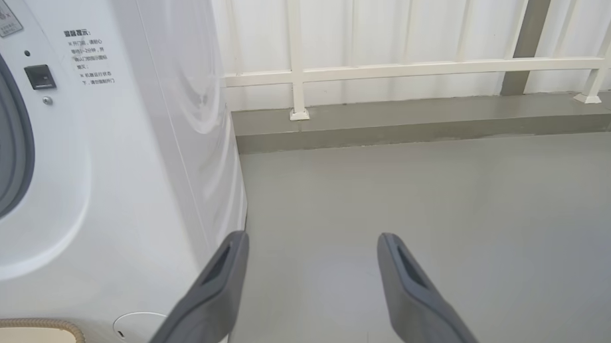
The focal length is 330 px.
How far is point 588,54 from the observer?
3.685 ft

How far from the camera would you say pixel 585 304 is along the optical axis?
53.6cm

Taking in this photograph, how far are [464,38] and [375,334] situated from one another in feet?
3.196

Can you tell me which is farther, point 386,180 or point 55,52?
point 386,180

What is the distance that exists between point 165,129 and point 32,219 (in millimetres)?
203

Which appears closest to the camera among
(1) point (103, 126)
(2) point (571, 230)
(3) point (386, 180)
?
(1) point (103, 126)

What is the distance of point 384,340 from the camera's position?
508mm

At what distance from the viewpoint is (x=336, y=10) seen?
102.8 centimetres

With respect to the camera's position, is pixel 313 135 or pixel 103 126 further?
pixel 313 135

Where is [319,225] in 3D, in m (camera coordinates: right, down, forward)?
(0.034, 0.129, 0.761)

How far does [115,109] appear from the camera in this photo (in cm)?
29.2

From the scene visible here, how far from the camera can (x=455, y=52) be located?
3.659ft

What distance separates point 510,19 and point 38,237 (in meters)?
1.344

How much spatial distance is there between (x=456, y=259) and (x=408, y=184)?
0.281 m

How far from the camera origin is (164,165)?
326 mm

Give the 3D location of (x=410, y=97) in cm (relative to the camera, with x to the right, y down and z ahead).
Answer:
(39.2, -27.7, 123.8)

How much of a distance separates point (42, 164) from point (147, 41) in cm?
17.3

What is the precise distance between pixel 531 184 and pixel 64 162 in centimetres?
100.0

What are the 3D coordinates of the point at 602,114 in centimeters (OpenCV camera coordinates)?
(100.0, -19.3, 108.3)

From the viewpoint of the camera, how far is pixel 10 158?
0.323 m

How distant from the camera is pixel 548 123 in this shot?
109.2 centimetres

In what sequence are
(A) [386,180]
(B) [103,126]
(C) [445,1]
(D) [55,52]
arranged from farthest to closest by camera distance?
(C) [445,1] → (A) [386,180] → (B) [103,126] → (D) [55,52]

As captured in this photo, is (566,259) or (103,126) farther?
(566,259)
